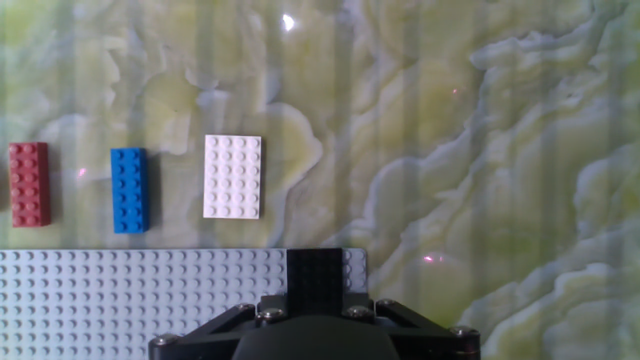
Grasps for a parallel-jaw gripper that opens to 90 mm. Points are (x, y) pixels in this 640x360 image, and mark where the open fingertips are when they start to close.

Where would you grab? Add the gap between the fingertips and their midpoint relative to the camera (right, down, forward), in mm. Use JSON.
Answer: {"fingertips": [[97, 190], [166, 188]], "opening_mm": 39, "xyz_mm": [-109, 8, 259]}

